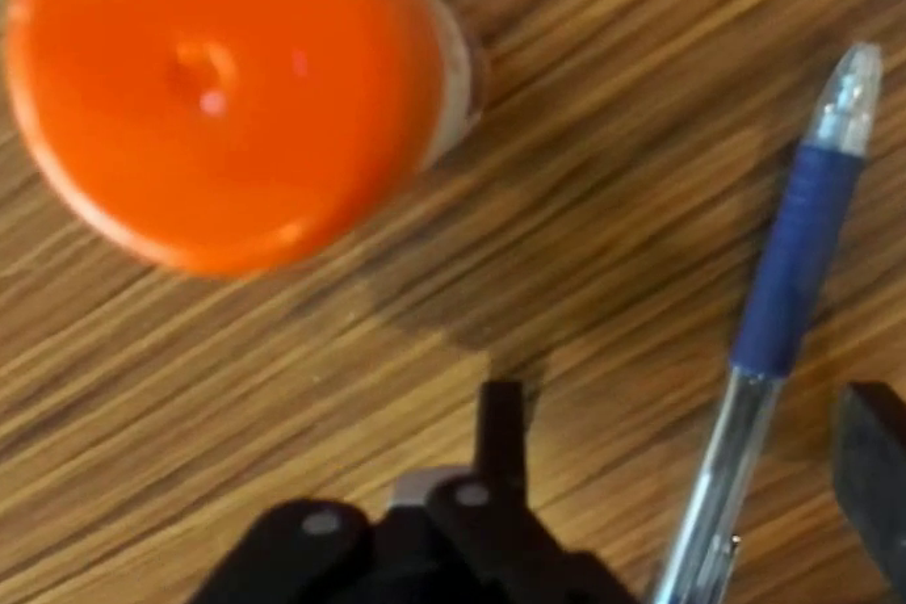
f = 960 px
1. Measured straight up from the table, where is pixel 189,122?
4.1 in
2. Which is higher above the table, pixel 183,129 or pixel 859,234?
Pixel 183,129
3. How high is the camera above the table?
6.6 in
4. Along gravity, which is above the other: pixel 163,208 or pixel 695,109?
Pixel 163,208
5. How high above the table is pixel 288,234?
4.0 in
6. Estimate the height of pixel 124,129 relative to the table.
4.1 in
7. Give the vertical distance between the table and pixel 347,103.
4.0 in
